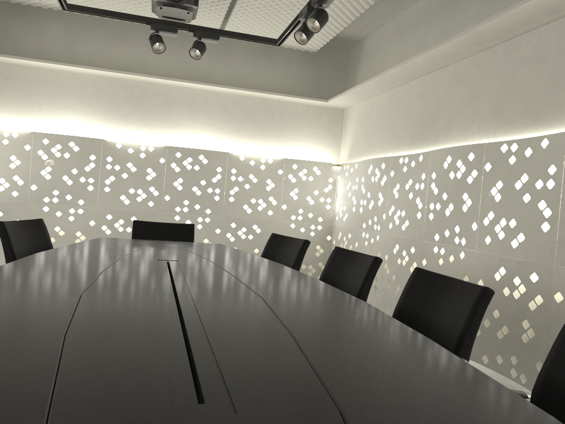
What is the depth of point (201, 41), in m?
3.29
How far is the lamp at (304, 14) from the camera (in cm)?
281.1
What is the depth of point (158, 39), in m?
3.20
